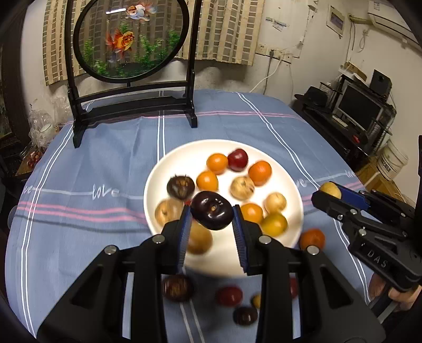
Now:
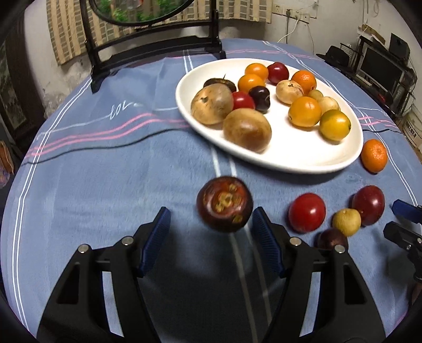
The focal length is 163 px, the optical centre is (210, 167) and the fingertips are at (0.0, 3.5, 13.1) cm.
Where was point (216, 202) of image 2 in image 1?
[170, 289]
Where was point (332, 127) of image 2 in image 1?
[269, 230]
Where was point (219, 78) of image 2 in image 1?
[181, 176]
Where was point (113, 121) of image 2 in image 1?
[95, 202]
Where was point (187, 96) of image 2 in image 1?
[152, 199]
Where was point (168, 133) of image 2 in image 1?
[138, 233]
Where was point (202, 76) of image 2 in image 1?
[168, 168]
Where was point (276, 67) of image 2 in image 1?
[237, 155]
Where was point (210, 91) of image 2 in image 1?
[168, 208]
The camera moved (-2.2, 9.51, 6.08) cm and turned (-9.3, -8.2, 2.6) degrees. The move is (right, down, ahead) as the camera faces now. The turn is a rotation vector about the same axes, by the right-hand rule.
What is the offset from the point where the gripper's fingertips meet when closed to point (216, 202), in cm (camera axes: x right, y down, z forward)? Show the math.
In image 1: (170, 289)
Lens distortion: too large to triangulate
Estimated depth ≈ 10.7 cm
Right of the camera = (x − centre x) × depth ÷ focal length = (216 − 210) × 10.7 ÷ 163 = 0.4 cm
Down from the camera = (y − centre y) × depth ÷ focal length = (202 − 167) × 10.7 ÷ 163 = 2.3 cm
From the fingertips = (right, down, depth) − fingertips = (0.4, 2.3, 10.7) − (0.0, 3.5, 13.1) = (0.4, -1.2, -2.4) cm
Is that point where the fingertips would close? maybe
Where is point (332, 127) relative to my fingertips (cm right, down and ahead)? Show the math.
In image 1: (269, 230)
Lens distortion: too large to triangulate
Estimated depth ≈ 14.0 cm
Right of the camera ≈ 13.6 cm
Down from the camera ≈ -4.5 cm
From the fingertips = (right, down, depth) − fingertips = (13.6, -4.5, 14.0) − (0.0, 3.5, 13.1) = (13.6, -8.0, 0.9) cm
Is that point where the fingertips would close? no
